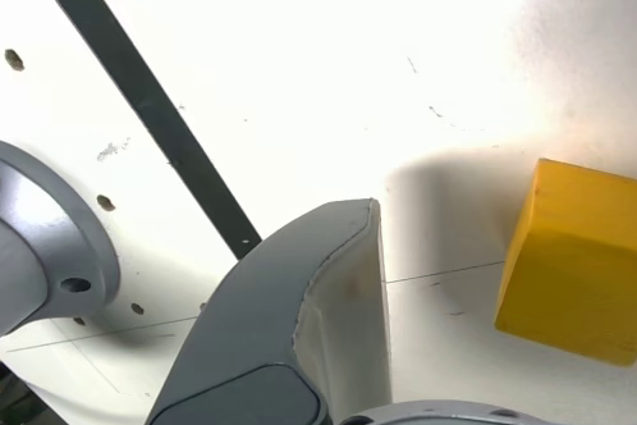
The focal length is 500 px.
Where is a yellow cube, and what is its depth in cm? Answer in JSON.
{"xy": [599, 265], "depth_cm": 12.1}
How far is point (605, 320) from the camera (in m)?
0.128
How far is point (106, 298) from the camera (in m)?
0.266
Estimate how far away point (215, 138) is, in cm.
19.1
